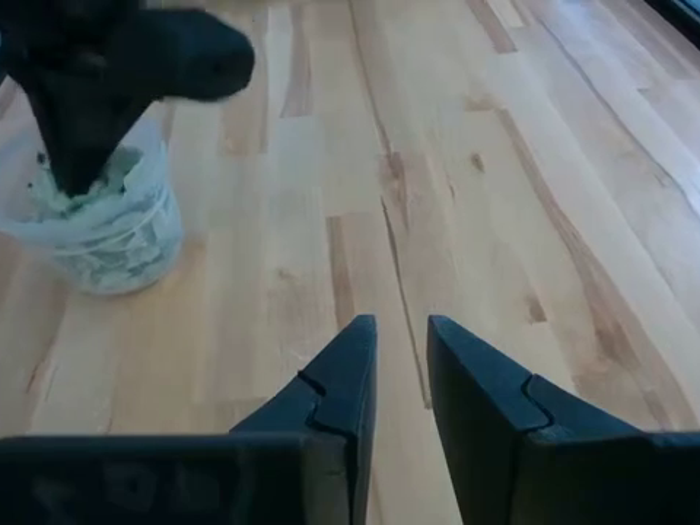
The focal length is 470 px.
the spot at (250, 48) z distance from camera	23.9 cm.
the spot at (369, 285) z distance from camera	31.7 cm.
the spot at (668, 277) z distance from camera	30.8 cm.
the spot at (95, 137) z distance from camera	26.3 cm.
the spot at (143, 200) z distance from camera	28.0 cm.
